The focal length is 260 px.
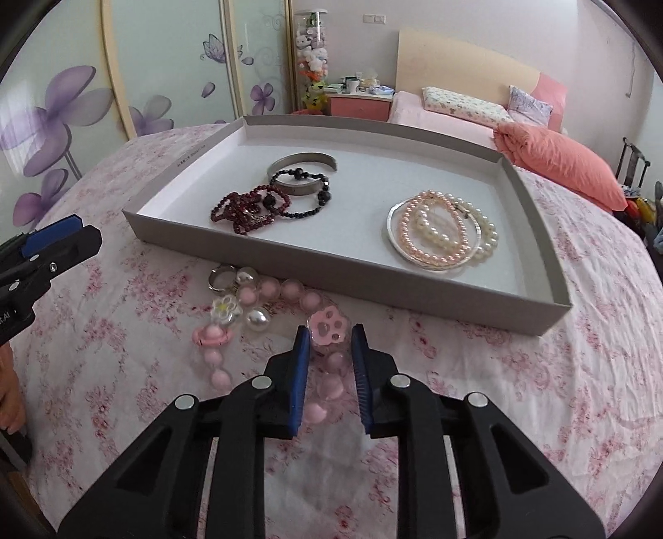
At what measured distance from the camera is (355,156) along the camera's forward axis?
0.248m

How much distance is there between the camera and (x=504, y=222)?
186 millimetres

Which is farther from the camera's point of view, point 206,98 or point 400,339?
point 206,98

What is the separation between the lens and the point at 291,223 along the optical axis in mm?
183

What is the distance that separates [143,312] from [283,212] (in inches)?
4.84

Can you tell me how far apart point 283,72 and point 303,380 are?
223.6cm

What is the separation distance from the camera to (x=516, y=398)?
0.322 ft

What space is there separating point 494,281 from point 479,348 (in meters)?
0.053

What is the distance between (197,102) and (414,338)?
1415mm

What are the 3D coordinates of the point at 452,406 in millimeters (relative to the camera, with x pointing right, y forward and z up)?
(39, 67, -44)

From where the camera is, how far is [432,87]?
1474 millimetres

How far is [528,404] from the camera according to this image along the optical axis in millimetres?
94

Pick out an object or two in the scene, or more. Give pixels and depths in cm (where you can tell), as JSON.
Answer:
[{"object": "black bead bracelet", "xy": [315, 207]}, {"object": "paw charm", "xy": [330, 326], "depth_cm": 12.4}, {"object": "dark red bead strand", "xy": [244, 211]}, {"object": "silver ring", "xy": [221, 276]}, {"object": "silver metal cuff bangle", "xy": [301, 158]}, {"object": "shallow grey cardboard tray", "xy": [535, 215], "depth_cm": 15.1}]

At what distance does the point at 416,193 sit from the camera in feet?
0.676

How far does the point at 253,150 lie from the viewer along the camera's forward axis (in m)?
0.269

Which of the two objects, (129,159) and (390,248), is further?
(129,159)

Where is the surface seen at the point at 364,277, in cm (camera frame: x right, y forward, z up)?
(1.6, 12.2, -0.4)

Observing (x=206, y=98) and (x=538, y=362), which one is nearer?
(x=538, y=362)
